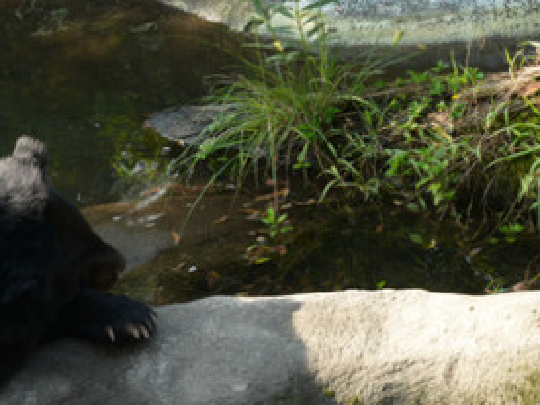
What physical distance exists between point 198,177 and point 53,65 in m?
2.34

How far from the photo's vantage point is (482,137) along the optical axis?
5789 millimetres

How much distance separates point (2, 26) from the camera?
9.32 meters

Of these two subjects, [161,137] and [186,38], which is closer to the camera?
[161,137]

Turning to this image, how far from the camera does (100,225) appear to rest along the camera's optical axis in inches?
244

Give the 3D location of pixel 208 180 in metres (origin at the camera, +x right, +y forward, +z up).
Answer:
(-0.34, 6.51, 0.12)

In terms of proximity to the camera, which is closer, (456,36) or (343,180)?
(343,180)

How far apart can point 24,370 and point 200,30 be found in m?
5.57

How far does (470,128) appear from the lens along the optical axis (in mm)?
5939

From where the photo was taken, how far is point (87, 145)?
23.6ft

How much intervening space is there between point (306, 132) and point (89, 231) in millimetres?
2713

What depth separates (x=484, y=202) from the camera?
227 inches

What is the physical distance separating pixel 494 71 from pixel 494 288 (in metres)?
2.27

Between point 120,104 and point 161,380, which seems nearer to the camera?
point 161,380

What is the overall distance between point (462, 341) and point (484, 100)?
3055 millimetres

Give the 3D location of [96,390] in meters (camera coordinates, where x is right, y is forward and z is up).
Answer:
(-0.47, 3.20, -0.51)

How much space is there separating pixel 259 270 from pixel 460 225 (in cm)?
100

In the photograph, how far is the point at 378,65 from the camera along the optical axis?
6.93m

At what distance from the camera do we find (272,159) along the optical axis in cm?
620

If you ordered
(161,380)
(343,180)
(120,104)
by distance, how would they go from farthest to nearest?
1. (120,104)
2. (343,180)
3. (161,380)

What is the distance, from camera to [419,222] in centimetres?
587

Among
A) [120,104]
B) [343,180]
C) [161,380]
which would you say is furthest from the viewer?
[120,104]

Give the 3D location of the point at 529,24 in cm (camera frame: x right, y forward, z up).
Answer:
(166, 769, 115)
